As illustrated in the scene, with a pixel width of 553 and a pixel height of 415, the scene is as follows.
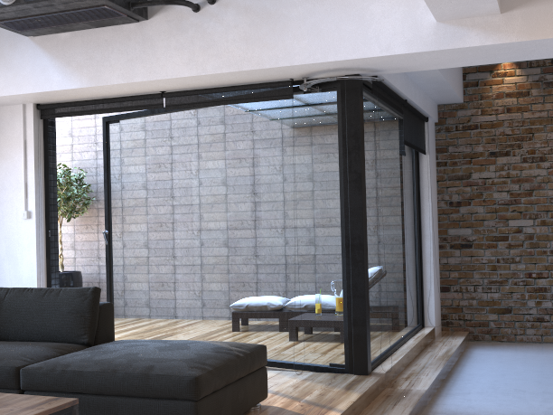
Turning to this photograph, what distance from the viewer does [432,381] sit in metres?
5.76

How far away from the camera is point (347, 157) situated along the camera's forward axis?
553 cm

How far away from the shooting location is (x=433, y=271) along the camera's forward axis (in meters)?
7.96

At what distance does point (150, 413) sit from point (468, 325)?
517 cm

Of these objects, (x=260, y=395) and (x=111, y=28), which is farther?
(x=111, y=28)

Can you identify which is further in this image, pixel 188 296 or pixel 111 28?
pixel 188 296

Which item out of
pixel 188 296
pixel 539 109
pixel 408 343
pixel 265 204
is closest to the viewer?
pixel 265 204

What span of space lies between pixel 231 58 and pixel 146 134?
169cm

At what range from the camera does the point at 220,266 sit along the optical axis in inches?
246

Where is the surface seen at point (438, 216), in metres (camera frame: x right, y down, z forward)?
(1.67, 0.09, 8.39)

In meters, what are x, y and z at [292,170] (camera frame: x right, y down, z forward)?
(0.11, -0.27, 5.86)

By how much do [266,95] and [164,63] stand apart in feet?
2.48

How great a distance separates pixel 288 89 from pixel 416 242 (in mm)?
2804

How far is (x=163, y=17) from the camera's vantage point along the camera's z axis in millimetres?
5435

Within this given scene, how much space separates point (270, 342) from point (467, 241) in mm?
3132

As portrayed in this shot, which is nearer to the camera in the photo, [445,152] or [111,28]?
[111,28]

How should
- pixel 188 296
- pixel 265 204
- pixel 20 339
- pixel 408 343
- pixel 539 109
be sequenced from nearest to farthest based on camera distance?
pixel 20 339
pixel 265 204
pixel 188 296
pixel 408 343
pixel 539 109

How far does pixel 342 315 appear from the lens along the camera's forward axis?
561 cm

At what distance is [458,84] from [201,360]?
4877mm

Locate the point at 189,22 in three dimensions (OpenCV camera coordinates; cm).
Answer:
(-59, -125, 537)

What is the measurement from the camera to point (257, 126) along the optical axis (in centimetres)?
604

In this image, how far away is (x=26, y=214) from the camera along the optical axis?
20.4 feet

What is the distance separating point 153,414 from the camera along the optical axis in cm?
379
